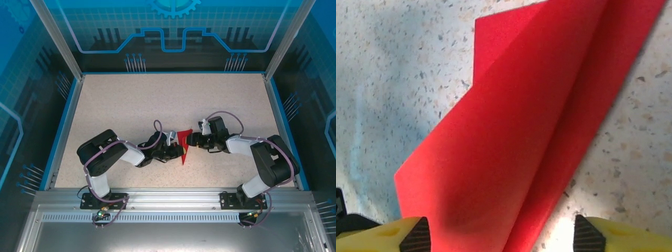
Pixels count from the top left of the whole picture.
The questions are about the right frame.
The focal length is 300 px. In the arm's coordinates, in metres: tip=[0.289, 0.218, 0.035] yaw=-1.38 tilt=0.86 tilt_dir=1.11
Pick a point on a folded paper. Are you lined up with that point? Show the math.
Folded paper: pixel (534, 133)
Spot straight below the gripper: (516, 226)
Gap right in the picture ≈ 0.011 m
Gap up in the picture ≈ 0.031 m
Picture right, in the arm's axes = (cos(yaw), sin(yaw)) = (cos(-1.38), sin(-1.38)) = (0.190, -0.982)
Picture up, in the arm's axes = (-sin(yaw), cos(yaw)) = (0.982, 0.190)
Move = gap right × picture right + gap up × picture up = 0.011 × (0.190, -0.982) + 0.031 × (0.982, 0.190) = (0.033, -0.005) m
Goal = tip + move = (0.289, 0.218) + (0.033, -0.005) = (0.322, 0.213) m
Length of the move = √(0.033² + (-0.005)²) = 0.033 m
Lined up (within 0.02 m)? 0.033 ≥ 0.02, so no
